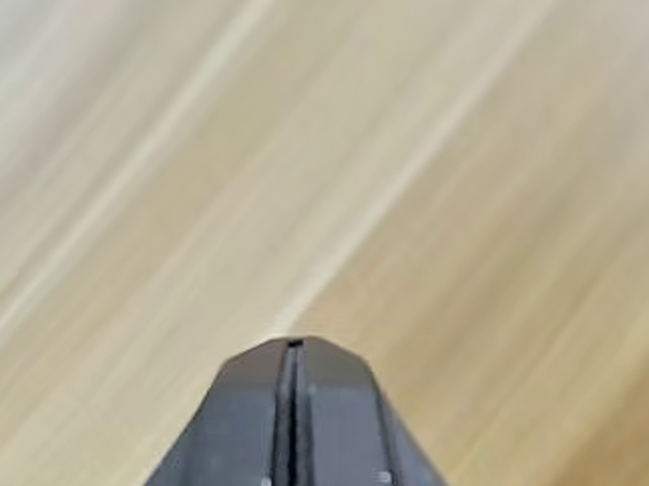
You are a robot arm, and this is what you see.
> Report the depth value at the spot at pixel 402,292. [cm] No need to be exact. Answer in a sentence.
The camera sees the spot at pixel 402,292 at a depth of 15 cm.
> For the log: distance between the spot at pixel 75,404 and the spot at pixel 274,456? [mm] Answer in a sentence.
The distance separating the spot at pixel 75,404 and the spot at pixel 274,456 is roughly 148 mm.
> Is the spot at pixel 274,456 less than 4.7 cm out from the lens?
no
